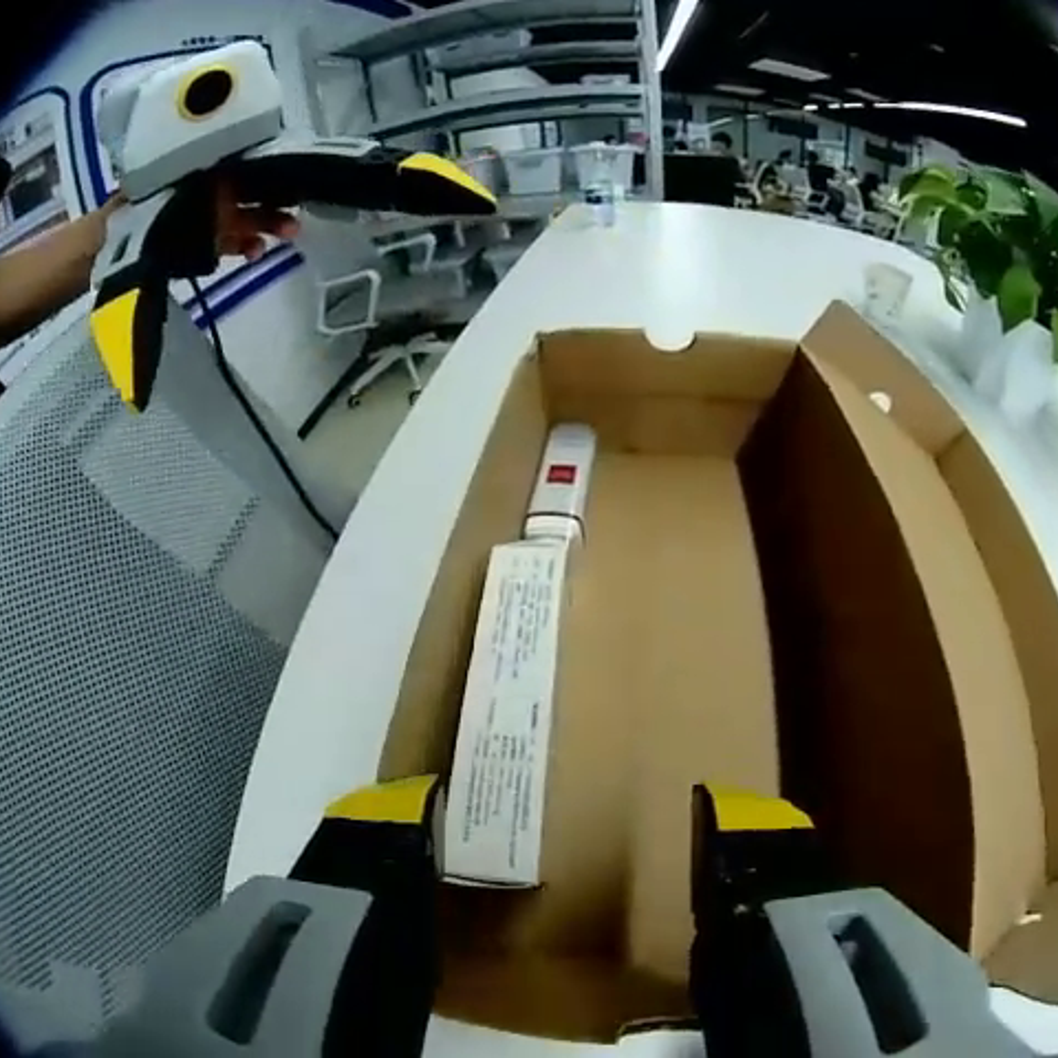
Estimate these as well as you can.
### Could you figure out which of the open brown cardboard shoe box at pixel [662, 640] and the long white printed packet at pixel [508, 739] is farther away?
It's the open brown cardboard shoe box.

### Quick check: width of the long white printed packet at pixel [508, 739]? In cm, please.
That'd be about 2.8 cm.

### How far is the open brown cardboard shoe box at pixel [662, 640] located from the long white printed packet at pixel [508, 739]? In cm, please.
~10.6 cm

